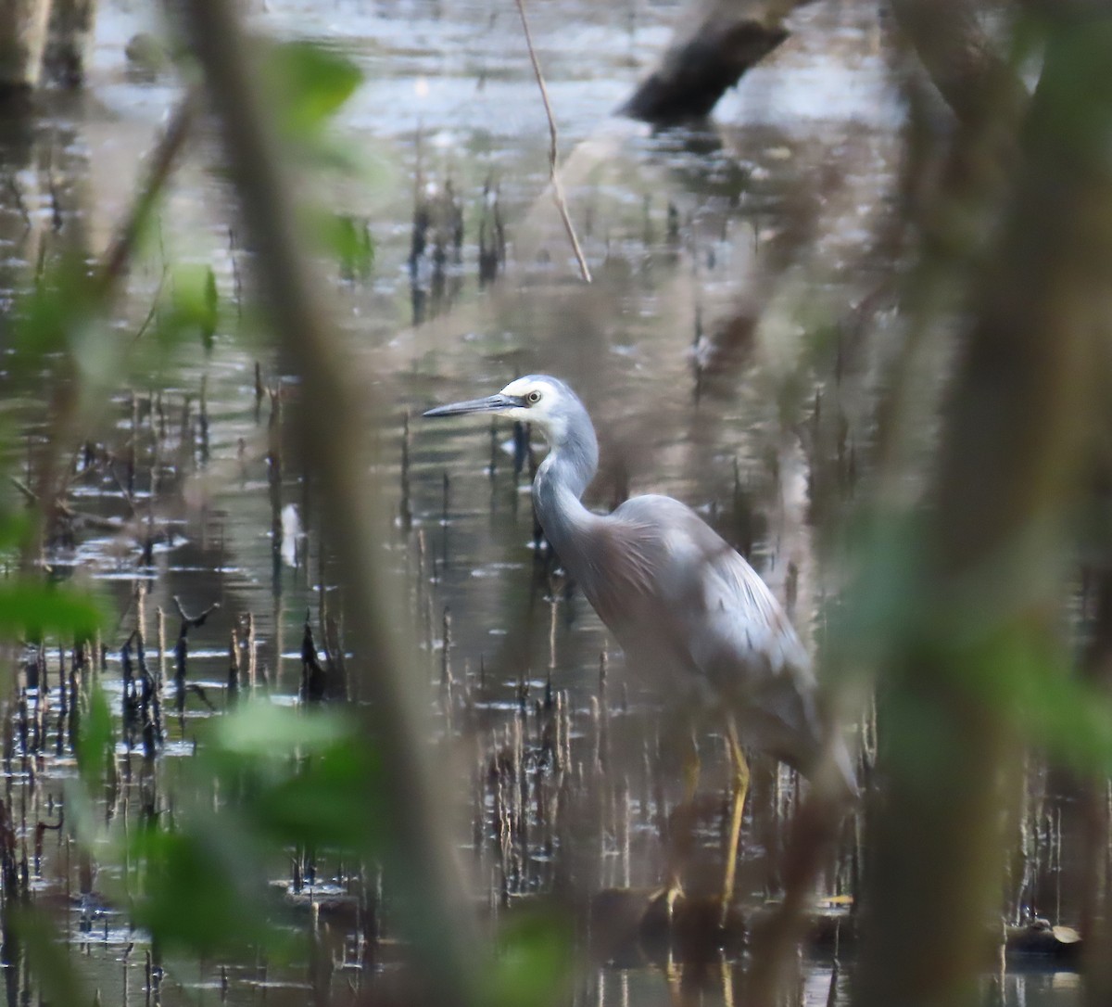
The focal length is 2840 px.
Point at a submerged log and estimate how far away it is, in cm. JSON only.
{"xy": [827, 931], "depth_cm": 279.3}
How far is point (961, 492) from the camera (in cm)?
134.6
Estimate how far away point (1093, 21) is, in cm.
133.0
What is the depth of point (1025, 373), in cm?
133.7
